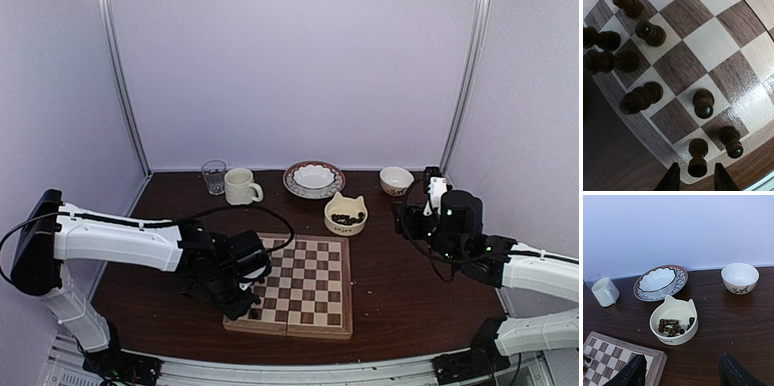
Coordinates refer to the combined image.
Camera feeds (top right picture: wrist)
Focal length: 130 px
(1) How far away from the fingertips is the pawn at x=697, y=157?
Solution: 11 mm
